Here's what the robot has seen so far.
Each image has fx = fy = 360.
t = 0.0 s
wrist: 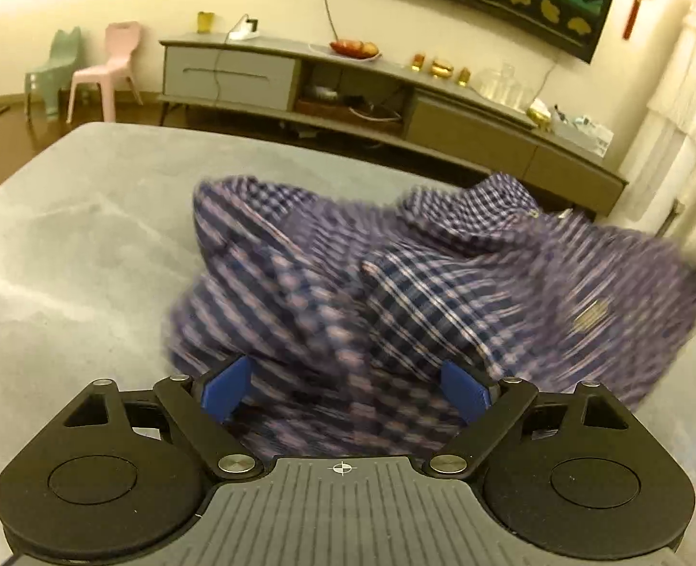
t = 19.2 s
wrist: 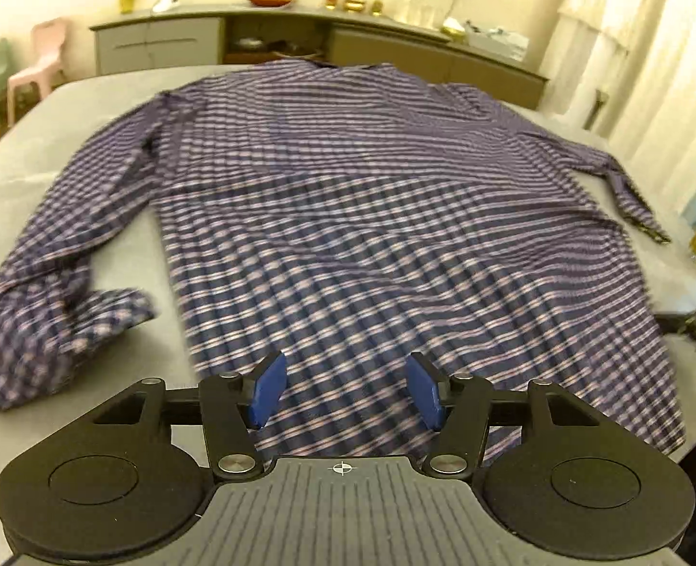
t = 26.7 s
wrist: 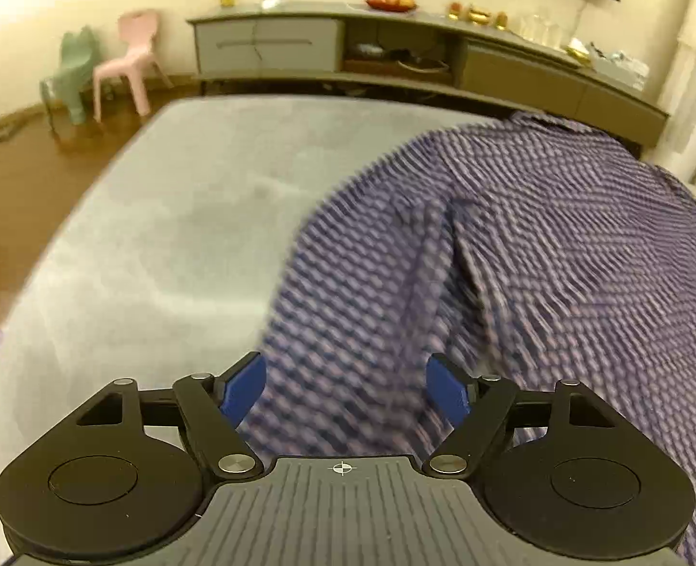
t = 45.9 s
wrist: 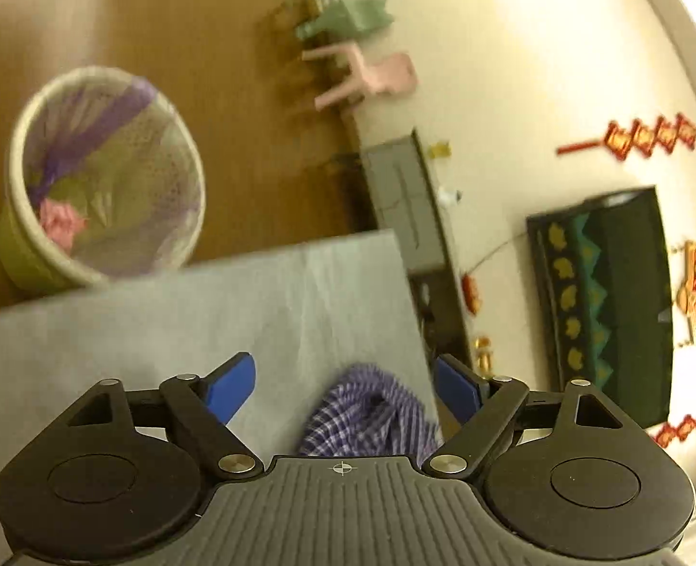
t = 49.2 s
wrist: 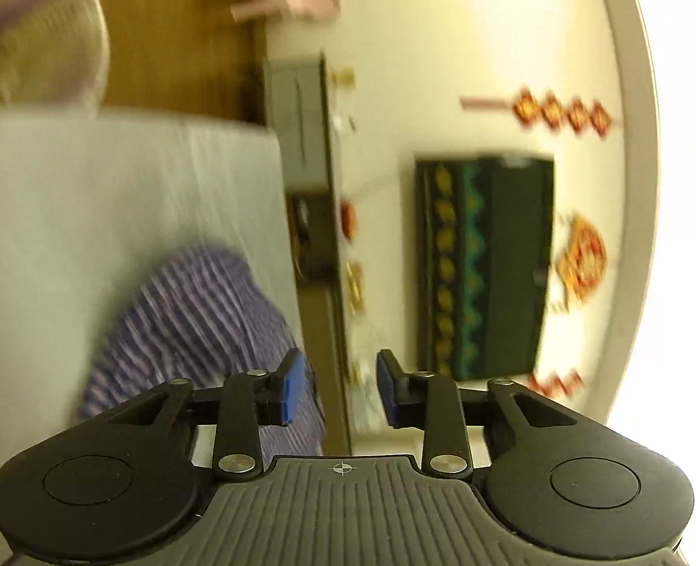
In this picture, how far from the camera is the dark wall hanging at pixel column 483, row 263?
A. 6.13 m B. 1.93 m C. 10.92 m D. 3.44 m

B

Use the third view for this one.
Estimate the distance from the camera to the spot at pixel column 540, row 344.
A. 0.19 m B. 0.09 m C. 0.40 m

A

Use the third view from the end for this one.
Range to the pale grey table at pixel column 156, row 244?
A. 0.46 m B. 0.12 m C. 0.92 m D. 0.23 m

D

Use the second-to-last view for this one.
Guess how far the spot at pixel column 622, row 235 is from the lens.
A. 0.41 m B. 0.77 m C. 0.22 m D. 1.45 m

D

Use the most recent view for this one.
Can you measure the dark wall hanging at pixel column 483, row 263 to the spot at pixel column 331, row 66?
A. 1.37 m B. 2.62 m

A

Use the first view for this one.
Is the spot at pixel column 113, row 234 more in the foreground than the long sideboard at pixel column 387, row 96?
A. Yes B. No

A

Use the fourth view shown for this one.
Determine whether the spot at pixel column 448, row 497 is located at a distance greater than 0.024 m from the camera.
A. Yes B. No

A

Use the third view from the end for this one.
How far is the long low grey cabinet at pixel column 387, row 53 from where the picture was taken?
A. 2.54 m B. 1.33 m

B

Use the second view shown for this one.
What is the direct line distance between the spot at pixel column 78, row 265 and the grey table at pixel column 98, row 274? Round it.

0.02 m

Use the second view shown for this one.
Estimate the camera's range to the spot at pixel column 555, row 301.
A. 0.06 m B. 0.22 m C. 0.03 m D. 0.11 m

B

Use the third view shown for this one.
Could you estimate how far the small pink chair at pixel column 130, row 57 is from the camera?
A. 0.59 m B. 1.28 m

B

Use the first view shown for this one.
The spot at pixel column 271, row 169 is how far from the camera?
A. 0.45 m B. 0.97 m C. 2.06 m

A

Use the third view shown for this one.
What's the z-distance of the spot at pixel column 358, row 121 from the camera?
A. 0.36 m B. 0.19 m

A

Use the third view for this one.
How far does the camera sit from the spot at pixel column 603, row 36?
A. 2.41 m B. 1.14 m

B

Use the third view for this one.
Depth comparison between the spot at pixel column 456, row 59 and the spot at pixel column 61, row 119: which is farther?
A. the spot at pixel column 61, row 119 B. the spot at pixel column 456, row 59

A

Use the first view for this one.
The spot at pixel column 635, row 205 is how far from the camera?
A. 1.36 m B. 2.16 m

A

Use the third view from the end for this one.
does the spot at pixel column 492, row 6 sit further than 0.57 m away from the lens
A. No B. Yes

B

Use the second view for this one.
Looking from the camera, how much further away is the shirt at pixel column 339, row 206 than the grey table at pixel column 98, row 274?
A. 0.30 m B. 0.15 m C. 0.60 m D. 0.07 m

D

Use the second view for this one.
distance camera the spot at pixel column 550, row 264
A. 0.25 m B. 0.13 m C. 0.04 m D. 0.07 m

A

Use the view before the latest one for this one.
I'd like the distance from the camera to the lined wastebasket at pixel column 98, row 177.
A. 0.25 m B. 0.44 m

B

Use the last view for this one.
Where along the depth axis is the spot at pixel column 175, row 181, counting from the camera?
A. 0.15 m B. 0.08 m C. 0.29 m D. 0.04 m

C

